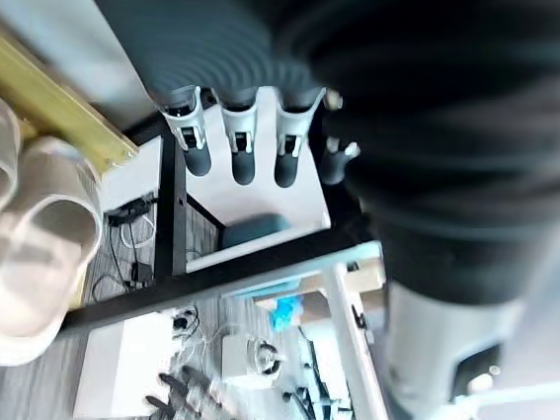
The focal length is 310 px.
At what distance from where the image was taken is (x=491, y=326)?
0.104 metres

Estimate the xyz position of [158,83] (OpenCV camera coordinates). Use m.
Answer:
(-0.032, -0.033, 0.084)

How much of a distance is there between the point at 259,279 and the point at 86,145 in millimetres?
248

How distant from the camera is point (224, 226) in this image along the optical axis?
4.664 ft

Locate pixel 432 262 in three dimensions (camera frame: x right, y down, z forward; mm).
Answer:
(36, 12, 71)

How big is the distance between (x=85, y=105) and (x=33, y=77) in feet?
0.147

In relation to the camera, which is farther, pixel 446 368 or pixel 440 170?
pixel 446 368

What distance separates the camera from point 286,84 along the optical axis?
0.079 metres

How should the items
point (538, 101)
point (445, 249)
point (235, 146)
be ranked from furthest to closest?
point (235, 146), point (445, 249), point (538, 101)

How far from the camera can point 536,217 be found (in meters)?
0.054

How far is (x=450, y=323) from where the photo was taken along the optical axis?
10.8cm

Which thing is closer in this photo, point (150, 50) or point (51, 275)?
point (150, 50)

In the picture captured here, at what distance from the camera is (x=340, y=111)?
0.067m

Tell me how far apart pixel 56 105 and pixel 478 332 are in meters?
0.380

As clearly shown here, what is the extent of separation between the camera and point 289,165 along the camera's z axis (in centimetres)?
20.3

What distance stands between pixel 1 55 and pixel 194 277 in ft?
0.817

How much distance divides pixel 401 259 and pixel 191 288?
0.257 m

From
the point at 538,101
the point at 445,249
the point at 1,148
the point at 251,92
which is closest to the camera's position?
the point at 538,101

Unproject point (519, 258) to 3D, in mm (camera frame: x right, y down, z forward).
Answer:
(50, 10, 63)

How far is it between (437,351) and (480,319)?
0.108 ft

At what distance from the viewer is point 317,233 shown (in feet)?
0.870

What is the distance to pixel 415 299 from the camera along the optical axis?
108 millimetres

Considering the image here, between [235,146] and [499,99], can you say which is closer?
[499,99]
